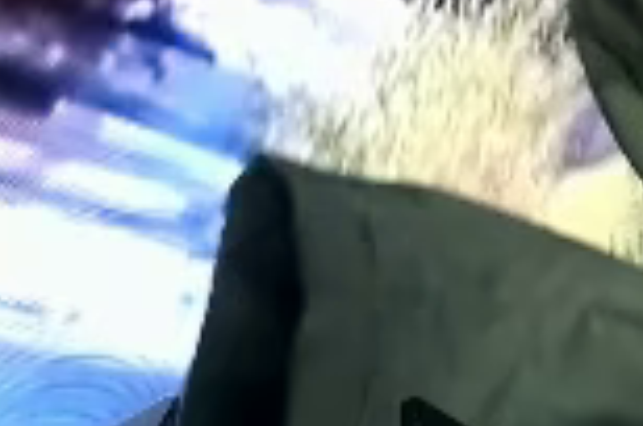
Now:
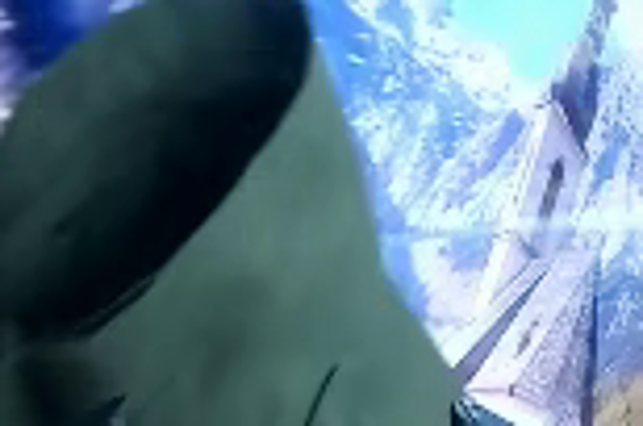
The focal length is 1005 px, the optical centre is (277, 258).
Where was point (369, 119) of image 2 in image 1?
out of view
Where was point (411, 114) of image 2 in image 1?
out of view
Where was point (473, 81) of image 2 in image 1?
out of view
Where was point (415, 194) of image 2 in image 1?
out of view
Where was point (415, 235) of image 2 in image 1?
out of view
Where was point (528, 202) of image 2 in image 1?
out of view
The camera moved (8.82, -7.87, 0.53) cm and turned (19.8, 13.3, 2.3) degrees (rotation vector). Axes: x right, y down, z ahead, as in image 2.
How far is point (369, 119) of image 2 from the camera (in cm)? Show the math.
In image 1: out of view, so can't triangulate
Depth by eye ≈ 34.5 cm
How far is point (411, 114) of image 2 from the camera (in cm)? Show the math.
In image 1: out of view, so can't triangulate
Depth by eye ≈ 36.5 cm
